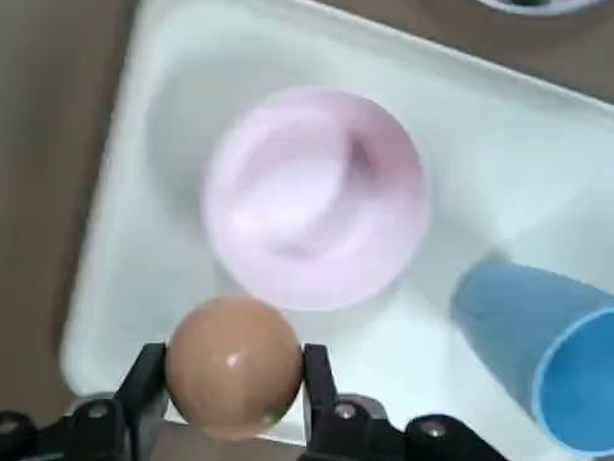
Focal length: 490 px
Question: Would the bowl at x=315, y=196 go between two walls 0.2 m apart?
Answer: yes

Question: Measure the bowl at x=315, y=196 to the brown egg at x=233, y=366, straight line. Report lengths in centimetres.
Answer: Around 16 cm, point to point.

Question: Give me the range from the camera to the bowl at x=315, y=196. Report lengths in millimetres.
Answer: 286 mm from the camera.

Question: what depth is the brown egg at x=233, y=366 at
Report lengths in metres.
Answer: I'd say 0.14 m.

